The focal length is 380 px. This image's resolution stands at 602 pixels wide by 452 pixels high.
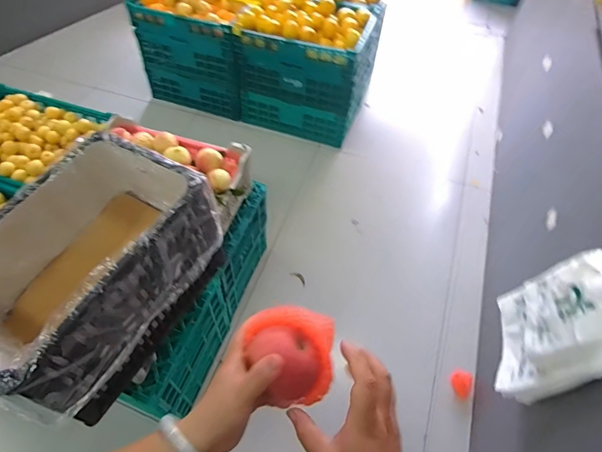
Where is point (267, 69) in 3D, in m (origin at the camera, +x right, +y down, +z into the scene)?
(-0.153, -0.704, 1.726)

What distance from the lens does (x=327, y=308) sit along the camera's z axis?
150.7 cm

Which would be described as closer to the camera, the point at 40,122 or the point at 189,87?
the point at 40,122

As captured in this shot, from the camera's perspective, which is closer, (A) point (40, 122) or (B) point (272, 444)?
(B) point (272, 444)

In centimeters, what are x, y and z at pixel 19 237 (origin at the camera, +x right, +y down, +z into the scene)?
(-60.4, 2.5, 76.6)

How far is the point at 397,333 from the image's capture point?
4.820ft

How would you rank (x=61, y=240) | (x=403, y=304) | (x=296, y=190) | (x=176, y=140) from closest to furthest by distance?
1. (x=61, y=240)
2. (x=176, y=140)
3. (x=403, y=304)
4. (x=296, y=190)

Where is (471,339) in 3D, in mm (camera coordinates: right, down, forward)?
(593, 399, 1424)

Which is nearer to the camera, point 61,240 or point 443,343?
point 61,240

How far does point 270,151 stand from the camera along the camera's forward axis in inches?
71.10

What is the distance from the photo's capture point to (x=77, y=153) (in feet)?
2.639

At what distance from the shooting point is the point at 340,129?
1.888m

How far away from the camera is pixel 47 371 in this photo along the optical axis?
22.30 inches

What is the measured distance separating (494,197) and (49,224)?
5.485ft

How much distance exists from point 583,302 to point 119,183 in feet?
3.442

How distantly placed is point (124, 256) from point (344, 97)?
1.313 meters

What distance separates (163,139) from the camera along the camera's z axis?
3.802ft

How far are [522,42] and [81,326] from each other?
2.214 meters

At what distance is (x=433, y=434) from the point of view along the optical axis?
1.305 metres

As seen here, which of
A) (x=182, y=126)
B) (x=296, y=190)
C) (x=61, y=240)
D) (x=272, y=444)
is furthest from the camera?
(x=182, y=126)

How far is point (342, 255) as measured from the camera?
1.647m

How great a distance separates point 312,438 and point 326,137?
1.701 metres

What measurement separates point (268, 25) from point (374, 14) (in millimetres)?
462
